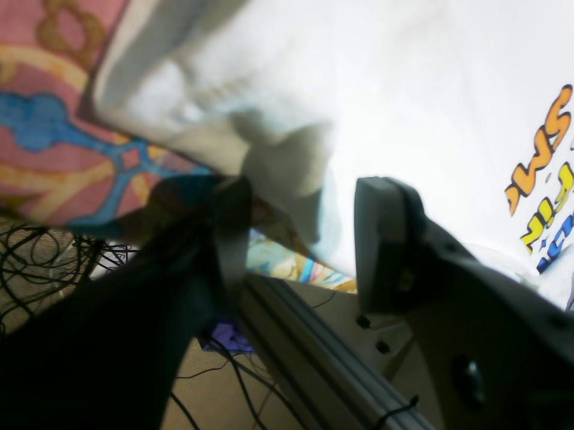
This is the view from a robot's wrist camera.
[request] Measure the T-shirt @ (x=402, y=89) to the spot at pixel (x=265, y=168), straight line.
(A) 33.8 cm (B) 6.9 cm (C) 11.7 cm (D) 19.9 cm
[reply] B
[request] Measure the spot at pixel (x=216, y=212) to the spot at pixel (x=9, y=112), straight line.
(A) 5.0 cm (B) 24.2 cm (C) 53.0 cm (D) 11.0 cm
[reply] A
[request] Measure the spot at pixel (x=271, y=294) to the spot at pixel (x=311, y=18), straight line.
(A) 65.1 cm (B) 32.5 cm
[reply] B
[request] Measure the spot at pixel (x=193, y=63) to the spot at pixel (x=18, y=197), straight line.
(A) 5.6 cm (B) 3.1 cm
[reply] A
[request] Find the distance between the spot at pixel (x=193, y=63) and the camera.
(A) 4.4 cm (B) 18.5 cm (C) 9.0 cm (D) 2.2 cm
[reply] C
